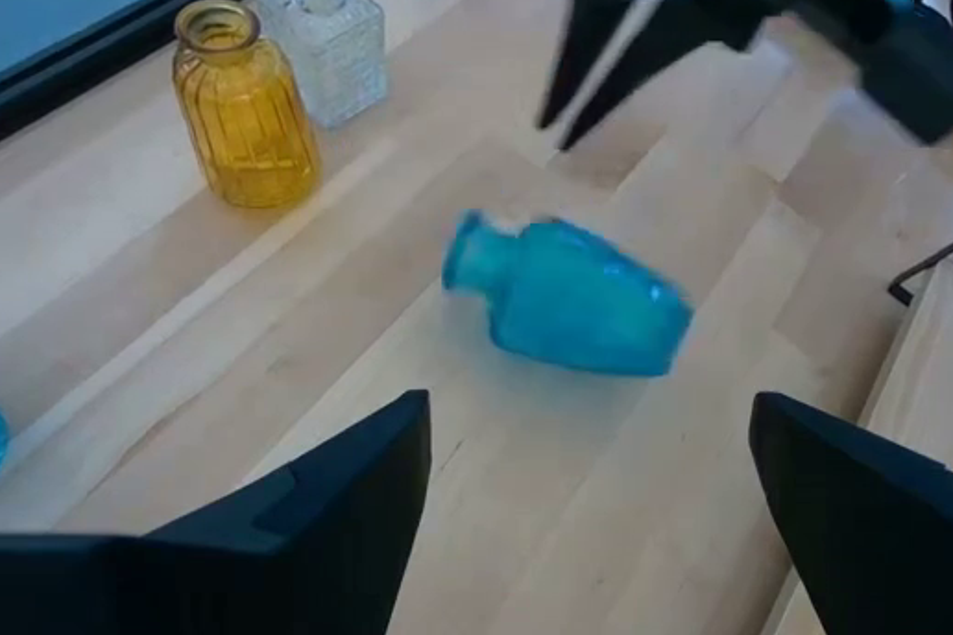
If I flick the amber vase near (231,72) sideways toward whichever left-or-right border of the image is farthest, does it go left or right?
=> right
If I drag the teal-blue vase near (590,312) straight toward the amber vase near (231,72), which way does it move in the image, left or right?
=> left
